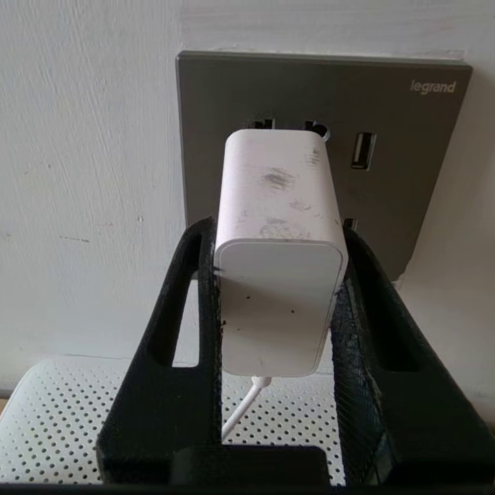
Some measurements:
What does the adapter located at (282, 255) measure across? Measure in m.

0.03 m

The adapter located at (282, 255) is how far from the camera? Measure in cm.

10 cm

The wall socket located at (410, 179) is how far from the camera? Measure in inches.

6 in

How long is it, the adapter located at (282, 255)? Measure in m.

0.07 m

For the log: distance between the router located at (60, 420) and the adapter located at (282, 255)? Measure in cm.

17 cm

